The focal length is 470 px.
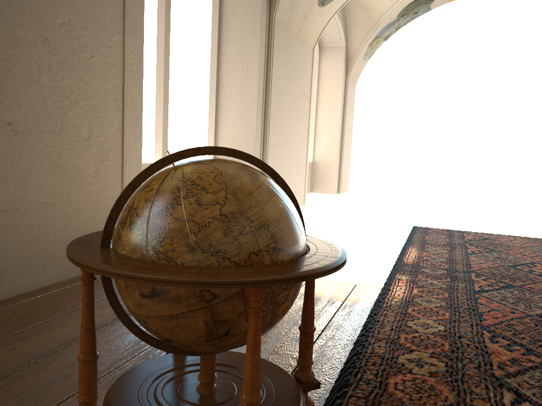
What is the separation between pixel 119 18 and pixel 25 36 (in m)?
1.37

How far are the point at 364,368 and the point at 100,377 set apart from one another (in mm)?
1693

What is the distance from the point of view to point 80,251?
1935 mm

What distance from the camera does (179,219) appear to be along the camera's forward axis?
183cm

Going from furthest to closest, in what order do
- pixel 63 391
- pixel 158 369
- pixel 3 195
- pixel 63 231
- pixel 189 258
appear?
pixel 63 231 > pixel 3 195 > pixel 63 391 > pixel 158 369 > pixel 189 258

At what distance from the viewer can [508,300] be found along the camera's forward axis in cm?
489

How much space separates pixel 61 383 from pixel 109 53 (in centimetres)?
371

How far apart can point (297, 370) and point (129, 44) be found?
15.0 feet

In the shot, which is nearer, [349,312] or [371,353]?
[371,353]

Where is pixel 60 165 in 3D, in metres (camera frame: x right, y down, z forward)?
(-2.10, -0.47, 4.68)

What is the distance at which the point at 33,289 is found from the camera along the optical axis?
14.7 ft

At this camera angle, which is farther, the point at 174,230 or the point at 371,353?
the point at 371,353

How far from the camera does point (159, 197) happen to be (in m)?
1.92

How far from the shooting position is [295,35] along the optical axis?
11014 millimetres

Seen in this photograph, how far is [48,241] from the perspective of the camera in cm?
462

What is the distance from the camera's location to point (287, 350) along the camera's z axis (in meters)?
3.41

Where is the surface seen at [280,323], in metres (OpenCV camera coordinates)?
(0.08, 0.94, 3.96)

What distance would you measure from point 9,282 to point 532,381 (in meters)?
4.26

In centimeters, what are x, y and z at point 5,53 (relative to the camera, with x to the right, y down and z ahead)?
(-226, -135, 399)

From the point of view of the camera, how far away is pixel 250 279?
166 cm

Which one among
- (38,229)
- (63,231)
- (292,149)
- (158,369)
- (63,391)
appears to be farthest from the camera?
(292,149)

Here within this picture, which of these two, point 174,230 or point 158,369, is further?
point 158,369

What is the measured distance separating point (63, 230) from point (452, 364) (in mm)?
3811
